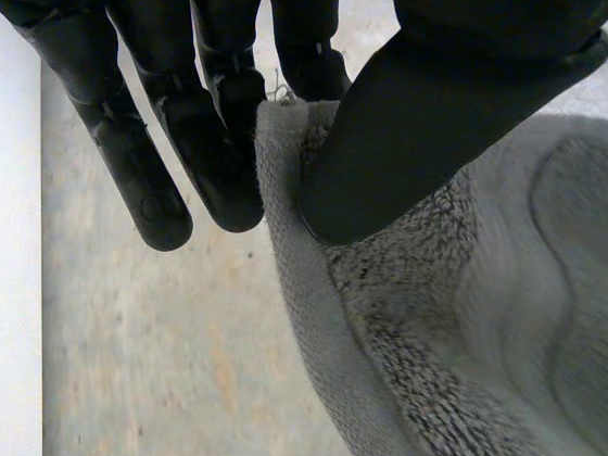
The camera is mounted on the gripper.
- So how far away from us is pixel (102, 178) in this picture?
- Pixel (102, 178) sits 0.571 m from the camera.
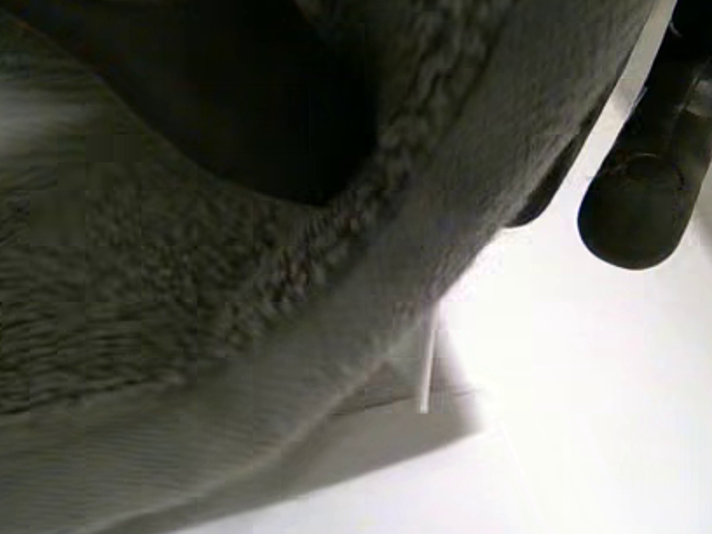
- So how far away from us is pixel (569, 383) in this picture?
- Pixel (569, 383) sits 0.339 m from the camera.
